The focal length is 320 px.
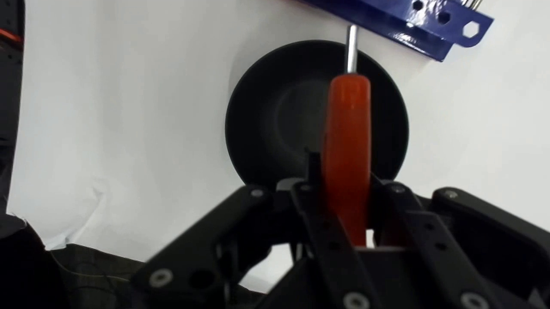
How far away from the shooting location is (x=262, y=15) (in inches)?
12.18

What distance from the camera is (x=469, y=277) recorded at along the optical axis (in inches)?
2.92

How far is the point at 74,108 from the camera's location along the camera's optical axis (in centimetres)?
38.3

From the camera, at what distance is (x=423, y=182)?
1.116 feet

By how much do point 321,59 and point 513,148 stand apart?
211 mm

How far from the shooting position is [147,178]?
40.1 cm

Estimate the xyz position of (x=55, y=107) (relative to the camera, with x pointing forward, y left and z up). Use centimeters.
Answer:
(38.6, 27.1, 6.0)

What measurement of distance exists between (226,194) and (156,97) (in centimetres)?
14.1

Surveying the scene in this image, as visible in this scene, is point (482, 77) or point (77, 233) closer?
point (482, 77)

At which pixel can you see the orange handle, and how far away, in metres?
[349, 120], 0.130 metres

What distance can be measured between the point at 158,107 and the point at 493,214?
34.0 cm

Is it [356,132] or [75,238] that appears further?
[75,238]

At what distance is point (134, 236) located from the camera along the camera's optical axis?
0.438 metres

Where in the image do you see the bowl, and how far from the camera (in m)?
[254, 128], 0.331 m

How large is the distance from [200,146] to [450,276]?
0.328m

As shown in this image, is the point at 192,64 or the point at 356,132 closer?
the point at 356,132

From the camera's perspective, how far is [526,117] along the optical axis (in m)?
0.300

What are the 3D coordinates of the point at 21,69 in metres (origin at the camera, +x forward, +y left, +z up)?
(0.377, 0.304, 0.104)

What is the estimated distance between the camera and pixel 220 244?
0.095 m
